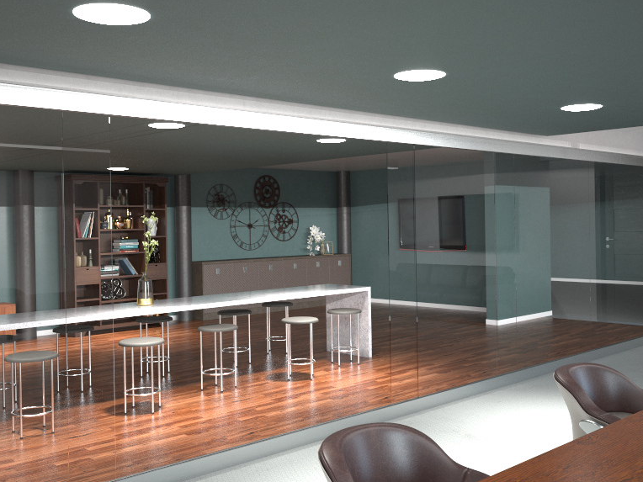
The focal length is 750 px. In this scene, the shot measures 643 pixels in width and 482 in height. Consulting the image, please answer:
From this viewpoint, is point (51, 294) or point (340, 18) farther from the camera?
point (51, 294)

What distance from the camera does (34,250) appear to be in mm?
3409

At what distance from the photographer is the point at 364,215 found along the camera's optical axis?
1262 cm

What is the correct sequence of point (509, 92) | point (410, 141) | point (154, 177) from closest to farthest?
point (509, 92) → point (410, 141) → point (154, 177)

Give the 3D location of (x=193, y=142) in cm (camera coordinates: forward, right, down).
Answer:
(630, -108, -83)

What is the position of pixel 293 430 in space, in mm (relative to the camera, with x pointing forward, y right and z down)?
(4845, -181, 1221)

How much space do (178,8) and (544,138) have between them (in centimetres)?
449

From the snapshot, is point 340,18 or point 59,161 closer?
point 340,18

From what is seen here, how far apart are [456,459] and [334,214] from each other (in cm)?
883

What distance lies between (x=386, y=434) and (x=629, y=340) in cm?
621

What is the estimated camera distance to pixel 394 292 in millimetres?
5101

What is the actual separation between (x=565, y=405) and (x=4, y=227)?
12.8ft

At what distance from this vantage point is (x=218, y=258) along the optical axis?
36.7 ft

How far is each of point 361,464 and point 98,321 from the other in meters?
2.01

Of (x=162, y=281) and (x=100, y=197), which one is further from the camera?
(x=162, y=281)

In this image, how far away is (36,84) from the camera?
333cm

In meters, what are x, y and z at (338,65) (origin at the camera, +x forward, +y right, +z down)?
(3.30, 0.08, -0.78)

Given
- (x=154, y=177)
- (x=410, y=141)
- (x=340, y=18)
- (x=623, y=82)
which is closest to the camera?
(x=340, y=18)

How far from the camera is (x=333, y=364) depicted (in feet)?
23.1

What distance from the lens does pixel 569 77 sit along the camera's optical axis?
366 cm

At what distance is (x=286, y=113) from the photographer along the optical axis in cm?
432

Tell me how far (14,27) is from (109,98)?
3.34 feet

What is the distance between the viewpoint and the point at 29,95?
337cm
